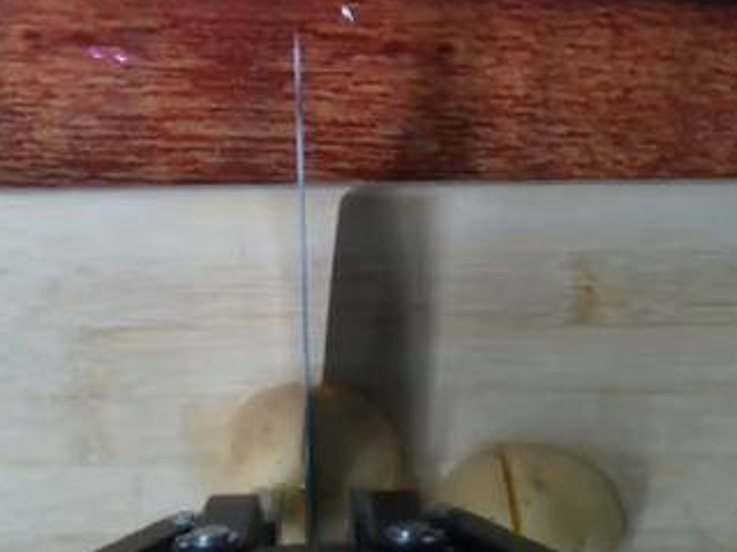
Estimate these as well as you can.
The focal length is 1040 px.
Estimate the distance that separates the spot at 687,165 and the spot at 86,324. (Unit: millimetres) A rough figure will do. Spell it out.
one hundred seventy-eight millimetres
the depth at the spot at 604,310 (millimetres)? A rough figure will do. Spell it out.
two hundred ninety-four millimetres
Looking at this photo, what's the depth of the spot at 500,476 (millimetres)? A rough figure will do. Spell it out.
two hundred ninety millimetres
